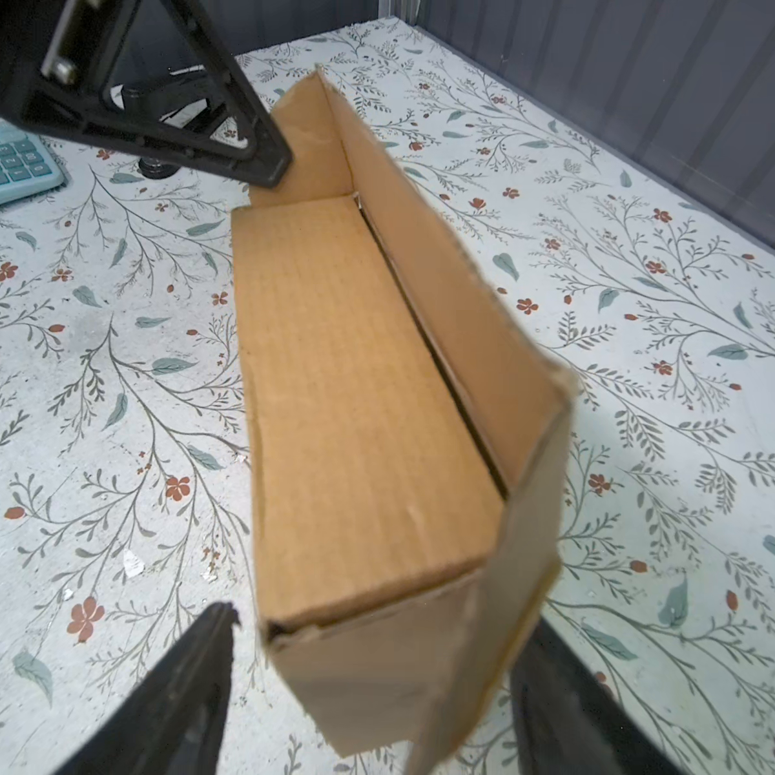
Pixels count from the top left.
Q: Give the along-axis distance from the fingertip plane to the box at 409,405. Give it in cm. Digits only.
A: 2.4
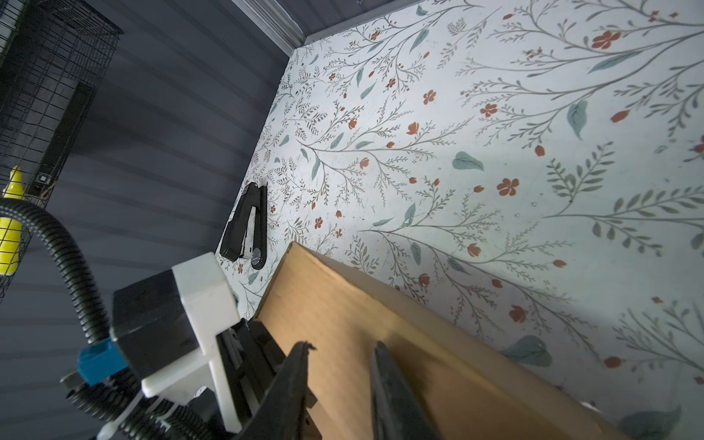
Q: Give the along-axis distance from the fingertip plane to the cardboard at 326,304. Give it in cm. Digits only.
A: 2.1
